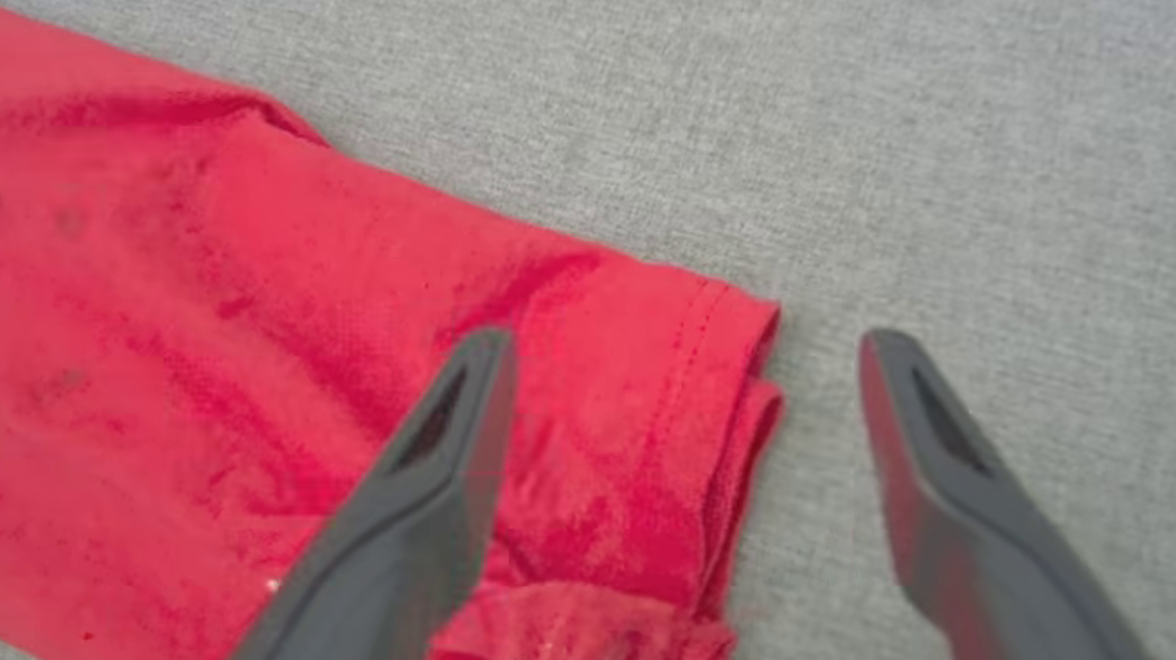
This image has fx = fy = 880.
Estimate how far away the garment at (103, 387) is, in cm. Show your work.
Actual size ≈ 14.2 cm
Opposite edges: (1, 638), (229, 84)
Apparent size = sqrt((229 - 1)^2 + (638 - 84)^2) = 599 px
Distance from the camera = focal length * actual size / apparent size = 880 * 14.2 / 599 = 20.9 cm
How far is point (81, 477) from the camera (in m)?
0.201
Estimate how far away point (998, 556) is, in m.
0.076
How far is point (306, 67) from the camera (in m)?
0.236
